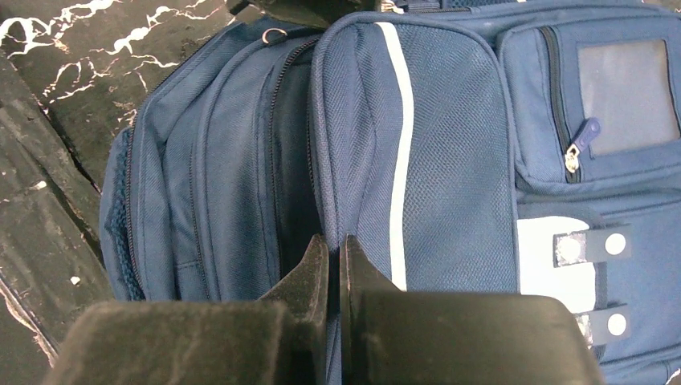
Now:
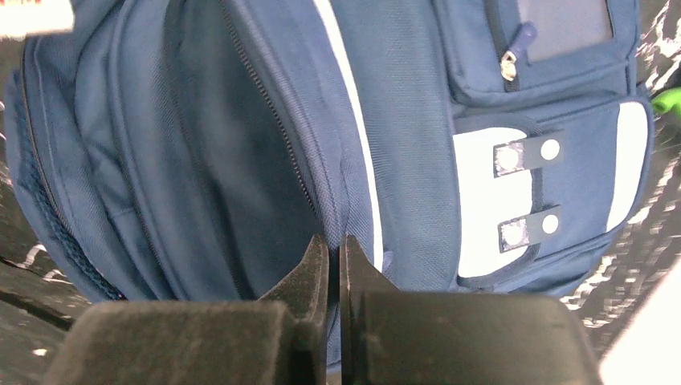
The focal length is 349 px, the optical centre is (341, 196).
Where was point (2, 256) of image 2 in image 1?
[93, 178]
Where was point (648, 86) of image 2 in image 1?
out of view
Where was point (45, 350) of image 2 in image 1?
[79, 280]
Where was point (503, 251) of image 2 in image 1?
hidden
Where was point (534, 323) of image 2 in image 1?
on the gripper
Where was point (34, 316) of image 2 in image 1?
[88, 243]
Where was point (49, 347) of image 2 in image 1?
[84, 278]
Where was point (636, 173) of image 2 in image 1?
out of view
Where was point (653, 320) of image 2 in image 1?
out of view
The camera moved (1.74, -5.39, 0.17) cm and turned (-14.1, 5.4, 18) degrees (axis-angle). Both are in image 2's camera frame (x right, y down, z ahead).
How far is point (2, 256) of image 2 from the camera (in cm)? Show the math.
Match in image 1: (93, 178)
Lens distortion: small
Without the rotation = (93, 178) rotated by (14.1, -5.4, -18) degrees = (29, 178)
Shift in y = 178 - 256 = -78 px
Pixels from centre = 178 - 196 = -18 px
Depth = (focal length * move down - pixels from centre * move ahead) / shift = (349 * (-5.39) - (-18) * 0.17) / (-78) = (-1881.11 - (-3.06)) / (-78) = -1878.05 / (-78) = 24.1 cm
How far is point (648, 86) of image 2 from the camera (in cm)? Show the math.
Match in image 1: out of view, so can't triangulate
Estimated depth ≈ 39.2 cm
